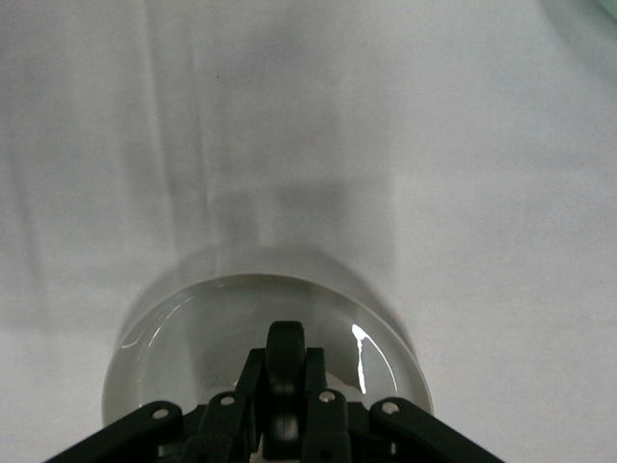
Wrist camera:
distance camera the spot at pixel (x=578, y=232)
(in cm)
Approx. 19 centimeters.
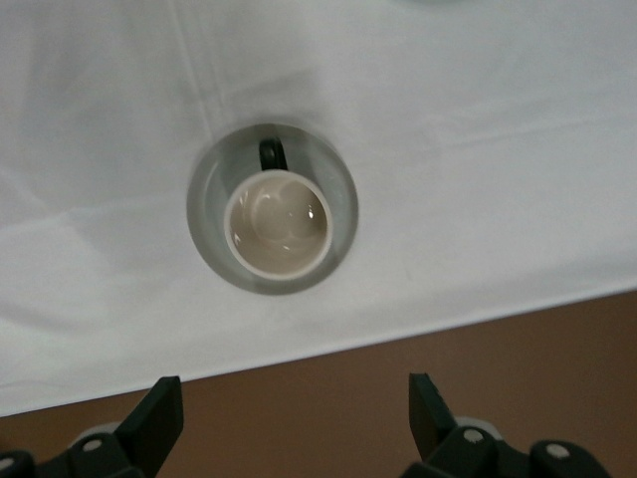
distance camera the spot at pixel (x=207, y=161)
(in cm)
Approx. 41 centimeters.
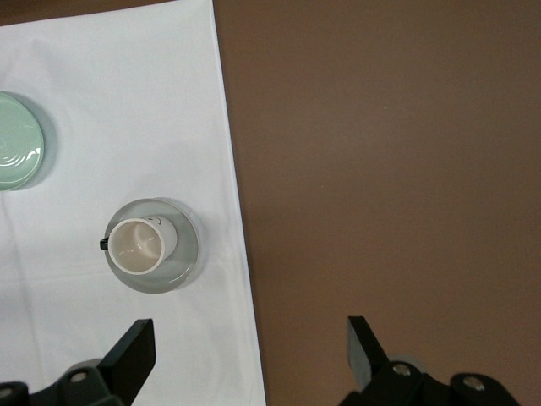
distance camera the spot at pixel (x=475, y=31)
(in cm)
Approx. 55 centimeters.
